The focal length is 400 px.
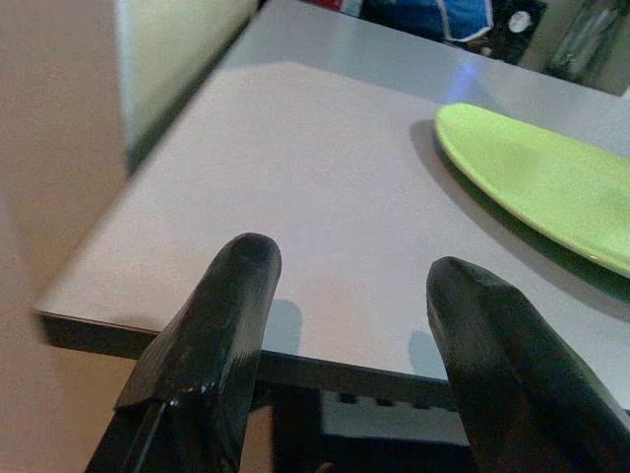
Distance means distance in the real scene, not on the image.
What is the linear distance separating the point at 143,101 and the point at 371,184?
0.167m

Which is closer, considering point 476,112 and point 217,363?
point 217,363

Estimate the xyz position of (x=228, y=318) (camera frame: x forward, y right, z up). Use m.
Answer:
(0.067, -0.015, -0.014)

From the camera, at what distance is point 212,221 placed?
16.2 centimetres

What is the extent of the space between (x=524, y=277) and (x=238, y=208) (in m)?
0.134

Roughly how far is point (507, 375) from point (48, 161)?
31.0cm

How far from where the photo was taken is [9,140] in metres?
0.265

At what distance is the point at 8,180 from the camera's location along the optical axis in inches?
11.35

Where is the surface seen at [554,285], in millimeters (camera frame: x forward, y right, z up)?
(186, 111, -22)

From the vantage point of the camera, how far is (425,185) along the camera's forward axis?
235mm

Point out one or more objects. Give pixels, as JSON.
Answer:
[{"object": "plate", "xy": [552, 181]}]

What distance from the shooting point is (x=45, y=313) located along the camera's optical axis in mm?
113

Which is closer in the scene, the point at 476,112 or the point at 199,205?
the point at 199,205

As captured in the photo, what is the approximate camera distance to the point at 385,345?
0.439ft

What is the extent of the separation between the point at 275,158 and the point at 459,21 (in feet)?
2.578

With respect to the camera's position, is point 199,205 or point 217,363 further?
point 199,205

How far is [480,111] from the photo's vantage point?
33.5 centimetres

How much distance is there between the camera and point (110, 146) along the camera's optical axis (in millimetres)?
263
